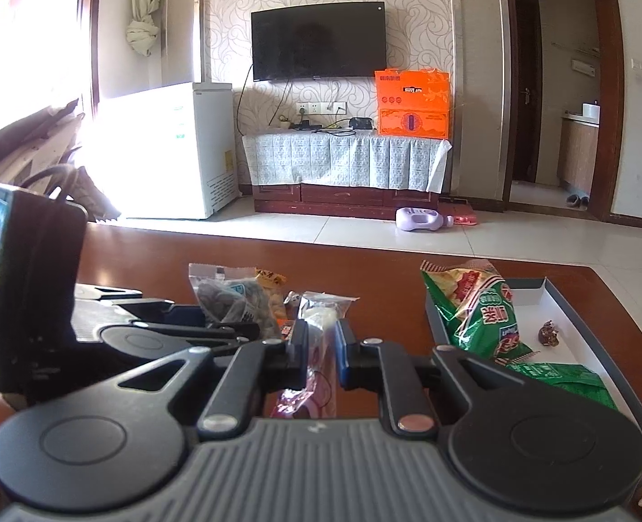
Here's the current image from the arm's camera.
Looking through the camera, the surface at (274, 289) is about 410 millimetres away.
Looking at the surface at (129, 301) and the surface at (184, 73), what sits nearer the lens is the surface at (129, 301).
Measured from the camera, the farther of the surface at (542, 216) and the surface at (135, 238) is the surface at (542, 216).
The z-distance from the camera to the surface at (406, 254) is 552 millimetres.
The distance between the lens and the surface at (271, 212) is 2177 millimetres.
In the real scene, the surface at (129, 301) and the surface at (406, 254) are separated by 443 millimetres, point to point.
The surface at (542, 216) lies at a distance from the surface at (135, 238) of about 2470 millimetres.
